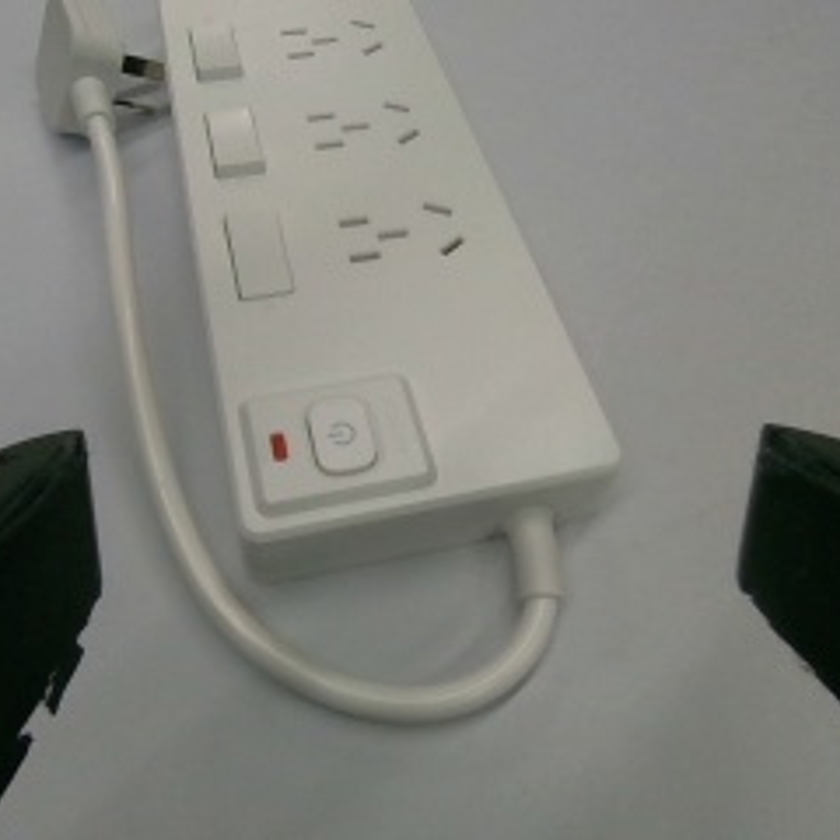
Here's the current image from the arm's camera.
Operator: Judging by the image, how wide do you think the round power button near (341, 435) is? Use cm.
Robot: 1.3
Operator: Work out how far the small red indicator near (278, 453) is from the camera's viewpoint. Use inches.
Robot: 6.4
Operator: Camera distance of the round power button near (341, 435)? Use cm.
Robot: 16.4
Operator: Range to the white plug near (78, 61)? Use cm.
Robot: 22.7
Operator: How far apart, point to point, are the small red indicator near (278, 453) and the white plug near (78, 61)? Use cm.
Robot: 14.8
